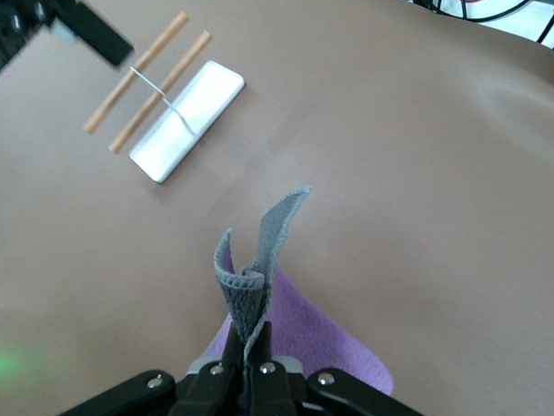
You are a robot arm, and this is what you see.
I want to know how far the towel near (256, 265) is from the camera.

16.9 centimetres

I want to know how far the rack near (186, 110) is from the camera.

62.9 centimetres

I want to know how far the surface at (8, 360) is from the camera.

59.7 centimetres

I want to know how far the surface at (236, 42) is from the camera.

66.2 centimetres

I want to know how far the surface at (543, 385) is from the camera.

33.3 centimetres

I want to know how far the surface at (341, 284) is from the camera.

43.4 centimetres

